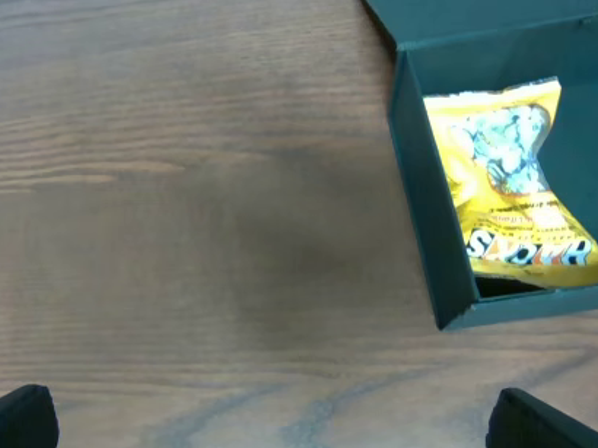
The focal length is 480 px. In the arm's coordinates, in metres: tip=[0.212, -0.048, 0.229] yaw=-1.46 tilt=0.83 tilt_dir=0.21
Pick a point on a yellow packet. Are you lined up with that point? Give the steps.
Yellow packet: pixel (531, 245)
Where the gripper would land if lowered vertically: (304, 424)
Error right in the picture ≈ 0.151 m
Error up in the picture ≈ 0.108 m
Picture right, in the arm's axes = (cos(yaw), sin(yaw)) = (cos(-1.46), sin(-1.46)) = (0.111, -0.994)
Picture up, in the arm's axes = (-sin(yaw), cos(yaw)) = (0.994, 0.111)
Move = error right × picture right + error up × picture up = 0.151 × (0.111, -0.994) + 0.108 × (0.994, 0.111) = (0.124, -0.138) m
Target = tip + move = (0.212, -0.048) + (0.124, -0.138) = (0.336, -0.186) m
Length of the move = √(0.124² + (-0.138)²) = 0.186 m
Lined up (within 0.02 m)? 0.186 ≥ 0.02, so no
